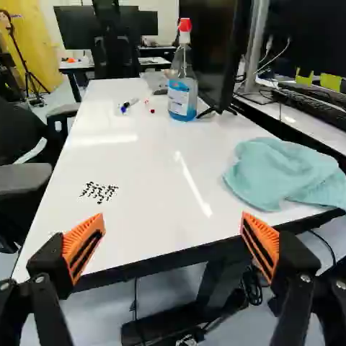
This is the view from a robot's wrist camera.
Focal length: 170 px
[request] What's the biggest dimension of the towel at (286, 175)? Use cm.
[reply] 22.7 cm
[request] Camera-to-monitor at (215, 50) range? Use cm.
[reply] 49.6 cm
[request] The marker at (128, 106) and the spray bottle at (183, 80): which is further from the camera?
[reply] The marker
